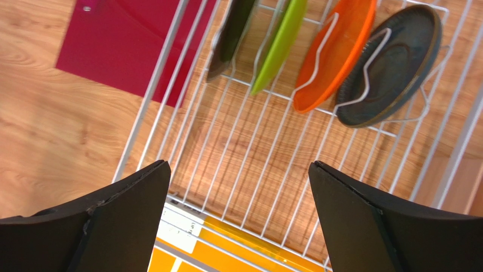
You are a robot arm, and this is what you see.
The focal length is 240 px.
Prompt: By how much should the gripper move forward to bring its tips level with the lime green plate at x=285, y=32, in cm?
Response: roughly 13.8 centimeters

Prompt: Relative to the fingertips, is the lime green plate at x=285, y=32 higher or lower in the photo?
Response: higher

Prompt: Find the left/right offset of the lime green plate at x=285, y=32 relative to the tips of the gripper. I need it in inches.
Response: right 1.8 inches

